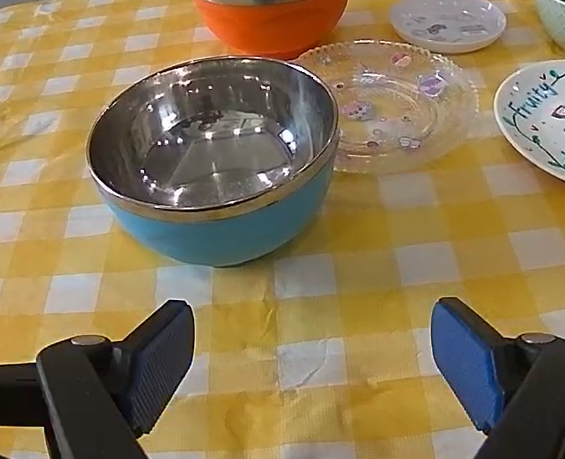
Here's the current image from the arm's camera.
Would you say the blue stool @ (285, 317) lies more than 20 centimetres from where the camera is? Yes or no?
Can't see any blue stool.
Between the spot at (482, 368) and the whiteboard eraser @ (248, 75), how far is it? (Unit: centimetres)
Whiteboard eraser not visible.
